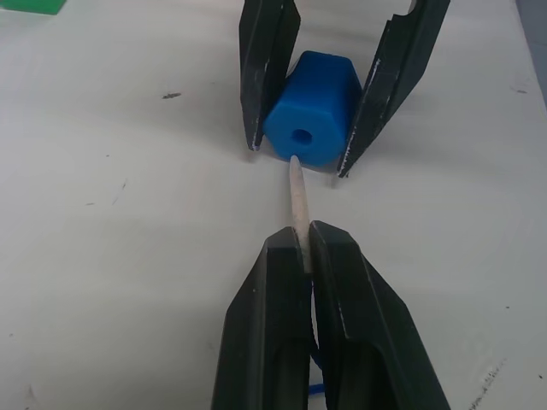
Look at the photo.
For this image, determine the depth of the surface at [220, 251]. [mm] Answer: 105
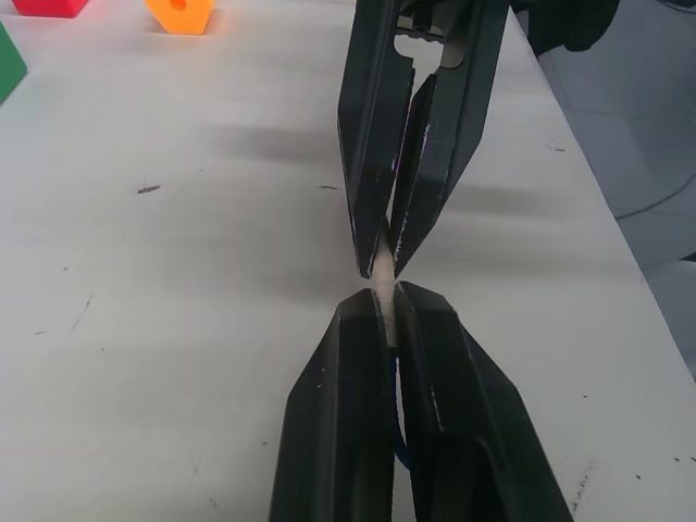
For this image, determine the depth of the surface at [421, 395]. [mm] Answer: 65
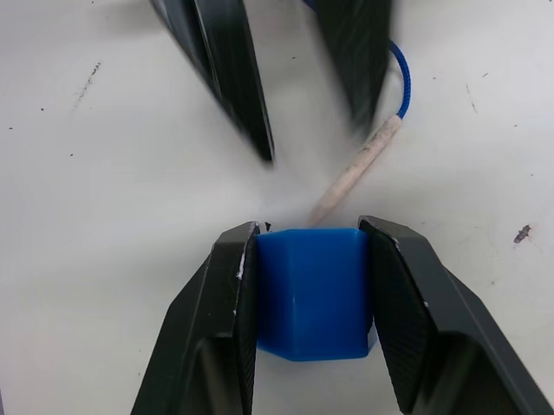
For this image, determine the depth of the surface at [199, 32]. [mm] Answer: 70
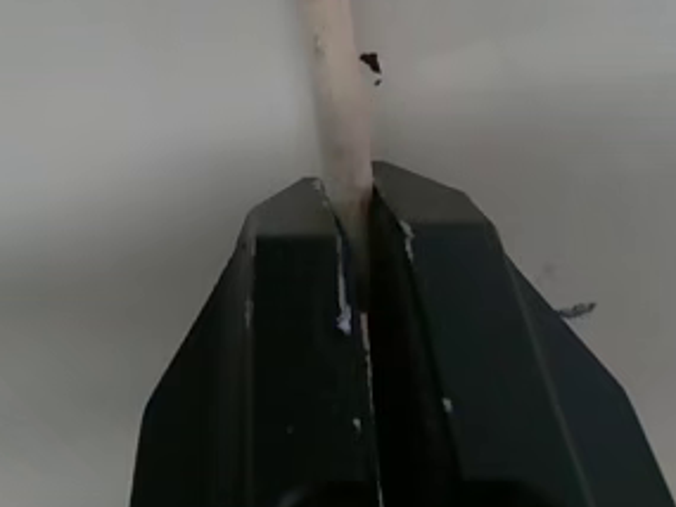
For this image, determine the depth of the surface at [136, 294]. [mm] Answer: 98
